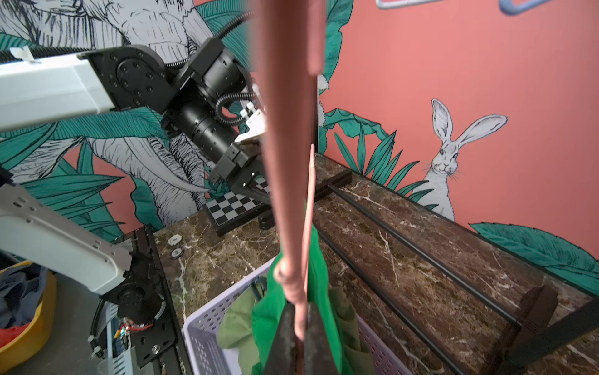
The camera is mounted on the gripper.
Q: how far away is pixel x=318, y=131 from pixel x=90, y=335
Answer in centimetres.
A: ~92.4 cm
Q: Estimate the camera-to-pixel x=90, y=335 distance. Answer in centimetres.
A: ~43.3 cm
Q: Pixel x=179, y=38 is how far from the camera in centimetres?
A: ~54.1 cm
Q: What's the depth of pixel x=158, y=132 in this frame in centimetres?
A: ~60.6 cm
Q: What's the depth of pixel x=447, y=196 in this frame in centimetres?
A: ~63.5 cm
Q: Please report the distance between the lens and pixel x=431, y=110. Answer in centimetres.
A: ~58.2 cm
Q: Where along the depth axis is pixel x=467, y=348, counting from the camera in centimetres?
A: ~38.9 cm
